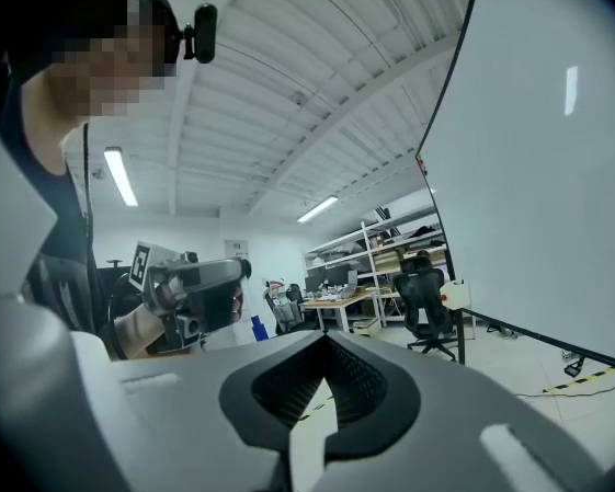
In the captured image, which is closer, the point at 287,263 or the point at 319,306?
the point at 319,306

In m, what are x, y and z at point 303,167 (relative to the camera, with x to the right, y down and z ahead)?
(-0.085, -1.236, 2.478)

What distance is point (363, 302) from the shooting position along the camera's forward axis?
296.0cm

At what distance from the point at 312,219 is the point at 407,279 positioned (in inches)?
136.21

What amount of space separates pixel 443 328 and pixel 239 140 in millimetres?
2944

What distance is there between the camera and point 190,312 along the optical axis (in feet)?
0.576

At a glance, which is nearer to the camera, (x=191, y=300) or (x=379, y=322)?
(x=191, y=300)

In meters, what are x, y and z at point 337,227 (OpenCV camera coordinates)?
(0.751, -0.480, 4.167)

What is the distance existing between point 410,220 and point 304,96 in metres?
2.553

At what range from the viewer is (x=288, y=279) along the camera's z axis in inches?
142.42

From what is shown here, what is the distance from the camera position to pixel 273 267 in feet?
11.356

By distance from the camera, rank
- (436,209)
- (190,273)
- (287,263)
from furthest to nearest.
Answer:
1. (287,263)
2. (436,209)
3. (190,273)

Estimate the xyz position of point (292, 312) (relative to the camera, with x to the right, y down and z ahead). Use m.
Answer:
(-0.241, 0.997, 2.380)

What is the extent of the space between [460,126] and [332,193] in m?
3.159

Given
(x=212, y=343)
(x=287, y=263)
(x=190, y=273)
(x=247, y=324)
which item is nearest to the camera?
(x=190, y=273)

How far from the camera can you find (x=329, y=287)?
3.111m

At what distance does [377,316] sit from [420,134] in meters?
2.986

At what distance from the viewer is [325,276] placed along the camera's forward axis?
3238mm

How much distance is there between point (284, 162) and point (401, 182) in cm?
222.5

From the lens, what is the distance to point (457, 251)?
594mm

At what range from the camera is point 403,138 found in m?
1.953

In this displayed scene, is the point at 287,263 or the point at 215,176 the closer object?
the point at 215,176

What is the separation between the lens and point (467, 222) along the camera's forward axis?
1.614 ft
